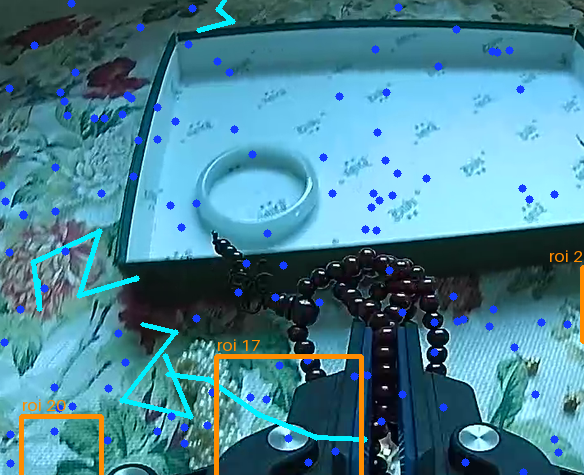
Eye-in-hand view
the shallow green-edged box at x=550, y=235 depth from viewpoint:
22.3 cm.
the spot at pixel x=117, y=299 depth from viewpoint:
25.0 cm.
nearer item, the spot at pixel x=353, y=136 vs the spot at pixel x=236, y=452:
The spot at pixel x=236, y=452.
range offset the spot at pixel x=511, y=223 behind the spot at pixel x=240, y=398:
5.1 cm.
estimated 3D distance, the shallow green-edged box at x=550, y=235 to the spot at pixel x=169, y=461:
20.4 cm.
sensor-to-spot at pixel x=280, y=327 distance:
23.6 cm.
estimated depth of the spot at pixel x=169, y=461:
19.7 cm.
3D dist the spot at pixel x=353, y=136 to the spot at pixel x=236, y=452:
26.3 cm.
